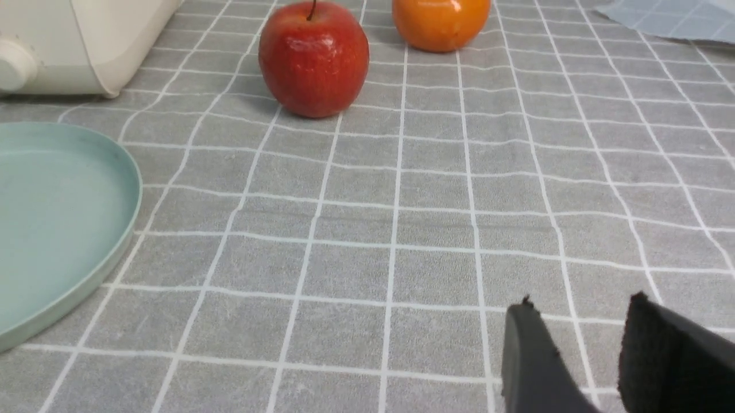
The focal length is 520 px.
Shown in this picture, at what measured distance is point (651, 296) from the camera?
0.283 metres

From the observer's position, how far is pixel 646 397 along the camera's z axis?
0.328 ft

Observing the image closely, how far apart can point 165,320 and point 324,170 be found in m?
0.147

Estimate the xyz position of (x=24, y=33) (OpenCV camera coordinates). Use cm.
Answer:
(-24.0, -12.4, 35.3)

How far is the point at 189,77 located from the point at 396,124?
0.187m

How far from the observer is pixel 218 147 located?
373mm

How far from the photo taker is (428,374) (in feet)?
0.803

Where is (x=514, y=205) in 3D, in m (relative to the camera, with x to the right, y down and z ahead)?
(0.089, -0.007, 0.339)

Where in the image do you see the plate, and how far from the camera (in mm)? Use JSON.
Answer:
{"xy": [52, 218], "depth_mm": 308}

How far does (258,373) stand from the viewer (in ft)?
0.797

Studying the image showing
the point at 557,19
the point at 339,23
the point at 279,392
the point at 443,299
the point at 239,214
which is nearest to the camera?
the point at 279,392

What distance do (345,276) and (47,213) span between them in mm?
184

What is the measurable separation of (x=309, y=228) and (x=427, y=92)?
0.193 metres

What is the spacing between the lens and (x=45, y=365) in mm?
242

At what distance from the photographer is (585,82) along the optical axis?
47.0cm

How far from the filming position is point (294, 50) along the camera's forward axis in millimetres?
361

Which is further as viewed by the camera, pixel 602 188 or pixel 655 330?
pixel 602 188

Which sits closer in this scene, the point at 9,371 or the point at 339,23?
the point at 9,371
